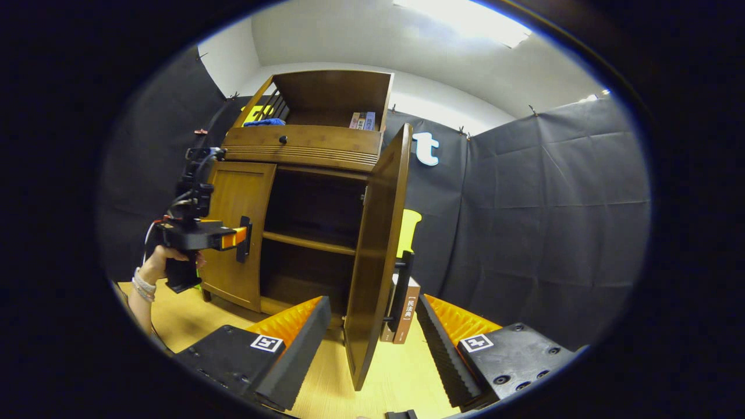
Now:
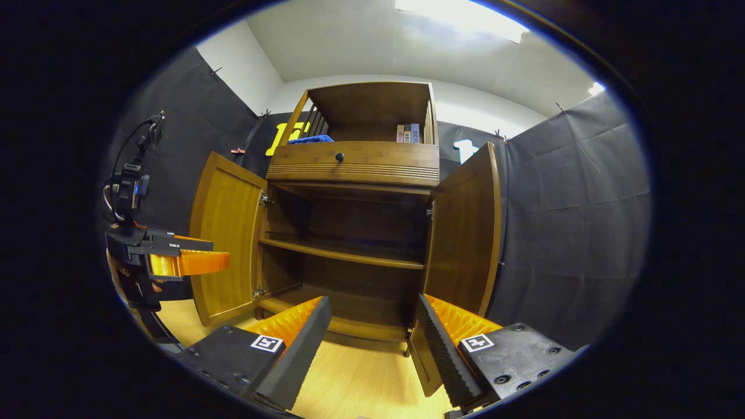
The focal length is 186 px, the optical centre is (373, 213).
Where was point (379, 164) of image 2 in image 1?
[319, 148]
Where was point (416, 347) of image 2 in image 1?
[349, 336]
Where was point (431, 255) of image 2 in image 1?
[360, 241]
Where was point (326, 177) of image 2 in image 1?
[269, 159]
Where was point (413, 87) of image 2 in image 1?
[374, 76]
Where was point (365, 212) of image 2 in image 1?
[311, 197]
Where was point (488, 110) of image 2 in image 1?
[457, 108]
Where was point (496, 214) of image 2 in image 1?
[400, 195]
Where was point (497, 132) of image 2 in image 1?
[461, 129]
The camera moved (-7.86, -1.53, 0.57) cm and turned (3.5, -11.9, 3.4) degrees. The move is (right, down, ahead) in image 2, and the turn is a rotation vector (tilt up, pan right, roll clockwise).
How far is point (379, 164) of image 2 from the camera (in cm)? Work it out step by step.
Match in image 1: (319, 148)
Lens distortion: too large to triangulate
Estimated depth ≈ 52.4 cm
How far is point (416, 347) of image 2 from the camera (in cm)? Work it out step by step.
Match in image 1: (349, 336)
Lens distortion: too large to triangulate
Estimated depth ≈ 37.9 cm
